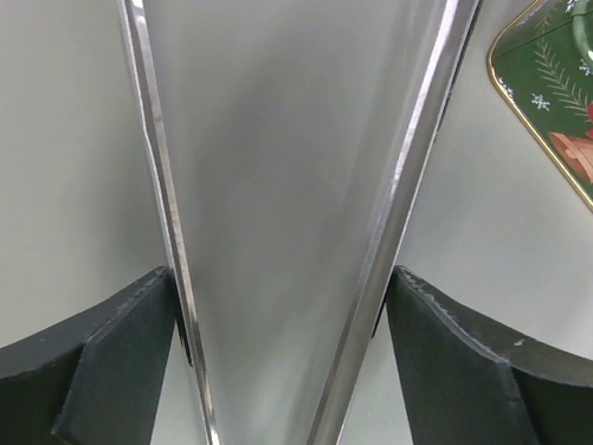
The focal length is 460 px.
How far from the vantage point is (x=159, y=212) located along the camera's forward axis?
0.150 m

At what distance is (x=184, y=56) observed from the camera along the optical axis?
5.74 inches

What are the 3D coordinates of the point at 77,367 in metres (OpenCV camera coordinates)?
(-0.038, 0.025, 0.078)

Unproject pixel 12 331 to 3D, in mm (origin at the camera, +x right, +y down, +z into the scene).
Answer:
(-94, 36, 149)

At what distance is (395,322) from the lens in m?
0.139

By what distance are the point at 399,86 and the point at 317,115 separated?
2.9 centimetres

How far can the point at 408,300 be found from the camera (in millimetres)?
124

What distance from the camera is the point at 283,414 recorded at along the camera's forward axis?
0.529ft

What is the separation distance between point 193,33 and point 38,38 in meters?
0.049

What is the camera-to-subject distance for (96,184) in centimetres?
14.7

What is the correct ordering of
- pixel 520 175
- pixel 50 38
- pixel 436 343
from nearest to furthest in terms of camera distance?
pixel 436 343 < pixel 50 38 < pixel 520 175

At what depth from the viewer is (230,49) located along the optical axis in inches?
5.79

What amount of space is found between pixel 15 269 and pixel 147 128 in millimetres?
63

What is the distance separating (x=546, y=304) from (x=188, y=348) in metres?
0.127

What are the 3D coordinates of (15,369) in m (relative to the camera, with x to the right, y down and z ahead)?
(-0.042, 0.022, 0.067)

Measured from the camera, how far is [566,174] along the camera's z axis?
161mm

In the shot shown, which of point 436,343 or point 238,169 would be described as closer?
point 436,343

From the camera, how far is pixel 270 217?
0.154 meters

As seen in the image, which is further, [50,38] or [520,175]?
[520,175]

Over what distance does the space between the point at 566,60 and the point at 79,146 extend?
143 mm

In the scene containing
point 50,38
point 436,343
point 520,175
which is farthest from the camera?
point 520,175

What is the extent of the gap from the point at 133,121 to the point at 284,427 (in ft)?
0.381
